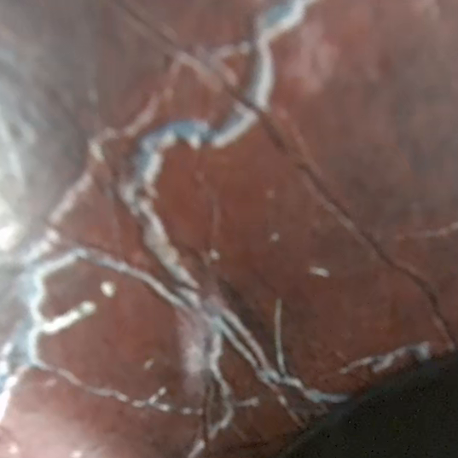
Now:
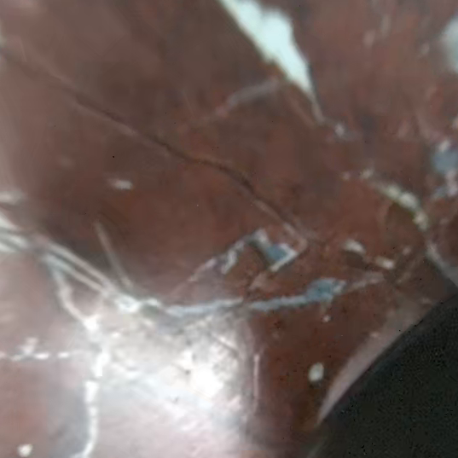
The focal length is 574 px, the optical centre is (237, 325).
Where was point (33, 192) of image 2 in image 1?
[228, 255]
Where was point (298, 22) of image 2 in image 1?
out of view
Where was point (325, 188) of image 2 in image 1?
out of view
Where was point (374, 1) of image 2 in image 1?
out of view
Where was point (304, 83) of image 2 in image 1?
out of view
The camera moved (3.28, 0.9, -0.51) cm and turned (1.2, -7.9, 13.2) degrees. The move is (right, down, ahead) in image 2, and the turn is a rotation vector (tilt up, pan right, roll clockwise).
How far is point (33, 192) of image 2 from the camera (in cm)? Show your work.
In image 1: (228, 255)
Lens distortion: small, but non-square pixels can throw off triangulation
Depth ~ 7.3 cm
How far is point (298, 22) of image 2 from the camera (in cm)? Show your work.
In image 1: out of view, so can't triangulate
Depth ~ 6.6 cm
